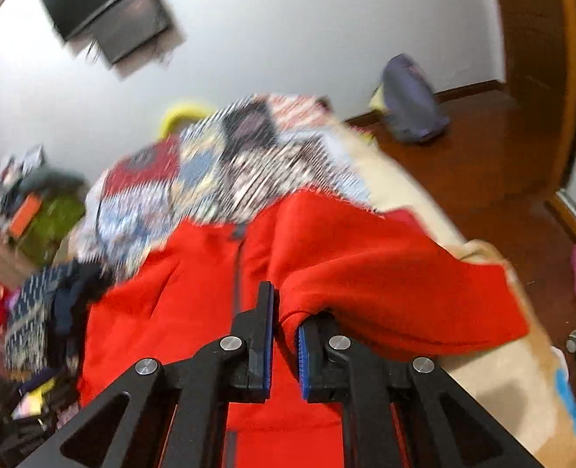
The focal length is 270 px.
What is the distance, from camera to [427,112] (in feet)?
3.602

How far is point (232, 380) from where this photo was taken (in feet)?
0.224

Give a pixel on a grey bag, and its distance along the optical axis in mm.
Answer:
(412,101), 1107 mm

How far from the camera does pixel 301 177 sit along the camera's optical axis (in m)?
0.507

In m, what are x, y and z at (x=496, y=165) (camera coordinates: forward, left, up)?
(0.931, -0.952, 0.297)

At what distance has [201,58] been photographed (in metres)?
1.094

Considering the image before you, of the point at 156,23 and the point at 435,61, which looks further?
the point at 435,61

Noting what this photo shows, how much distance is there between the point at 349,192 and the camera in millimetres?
457

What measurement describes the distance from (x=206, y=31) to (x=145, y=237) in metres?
1.058

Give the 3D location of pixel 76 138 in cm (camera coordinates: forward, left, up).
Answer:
(122.8, 131.8, 58.3)

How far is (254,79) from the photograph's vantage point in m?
1.222

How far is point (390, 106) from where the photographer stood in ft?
3.878

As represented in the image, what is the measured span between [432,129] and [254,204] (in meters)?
1.085

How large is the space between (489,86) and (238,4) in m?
1.672

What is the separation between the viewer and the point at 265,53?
112.5 cm

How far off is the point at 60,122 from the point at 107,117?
37.0cm

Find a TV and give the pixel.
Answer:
(112, 0)

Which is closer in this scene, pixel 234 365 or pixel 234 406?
pixel 234 365

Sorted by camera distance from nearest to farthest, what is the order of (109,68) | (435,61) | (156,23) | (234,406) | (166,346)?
(234,406)
(166,346)
(156,23)
(109,68)
(435,61)
